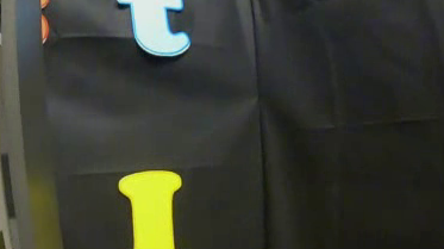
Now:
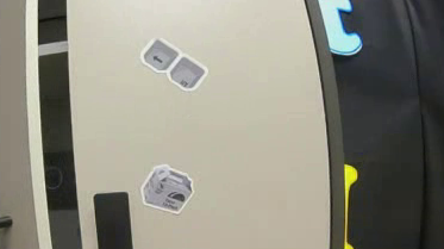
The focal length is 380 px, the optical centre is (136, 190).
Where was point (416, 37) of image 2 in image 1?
[258, 32]
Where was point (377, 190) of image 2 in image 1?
[211, 195]
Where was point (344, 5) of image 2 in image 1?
[174, 3]
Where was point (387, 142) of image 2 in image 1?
[219, 145]
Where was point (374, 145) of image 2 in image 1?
[201, 150]
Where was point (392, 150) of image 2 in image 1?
[225, 153]
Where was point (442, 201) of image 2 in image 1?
[284, 203]
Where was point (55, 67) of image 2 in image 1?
out of view
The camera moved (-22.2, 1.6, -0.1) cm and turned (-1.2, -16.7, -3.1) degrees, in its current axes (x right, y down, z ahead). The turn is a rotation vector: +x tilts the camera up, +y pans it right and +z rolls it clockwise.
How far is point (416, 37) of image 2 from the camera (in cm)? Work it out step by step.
Same point in image 1: (258, 32)
Lens distortion: too large to triangulate
Depth: about 96.7 cm
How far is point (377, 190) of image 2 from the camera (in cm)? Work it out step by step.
Same point in image 1: (211, 195)
Lens distortion: too large to triangulate
Depth: about 101.1 cm
